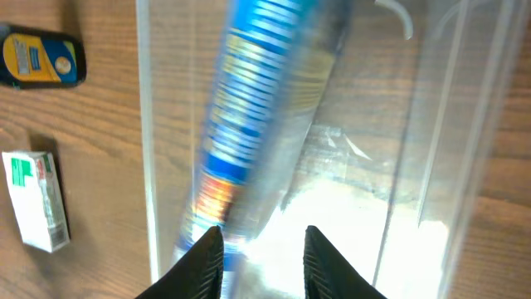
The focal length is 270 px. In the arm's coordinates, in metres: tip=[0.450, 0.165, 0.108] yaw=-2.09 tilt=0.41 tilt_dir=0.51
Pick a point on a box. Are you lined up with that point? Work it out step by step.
Box: at (30, 166)
Where the gripper would land: (318, 162)
Offset right in the image ~ -0.308 m
Offset up in the image ~ -0.031 m
Image right, in the arm's axes = (cos(yaw), sin(yaw)) = (cos(-2.09), sin(-2.09)) = (-0.496, -0.868)
Image up, in the arm's axes = (-sin(yaw), cos(yaw)) = (0.868, -0.496)
Move = offset right * image right + offset up * image up = -0.308 * (-0.496, -0.868) + (-0.031) * (0.868, -0.496) = (0.126, 0.283) m
Target = tip + move = (0.450, 0.165) + (0.126, 0.283) = (0.576, 0.448) m
Length of the move = sqrt(0.126**2 + 0.283**2) = 0.310 m
Lined up (within 0.02 m)? 0.310 >= 0.02, so no
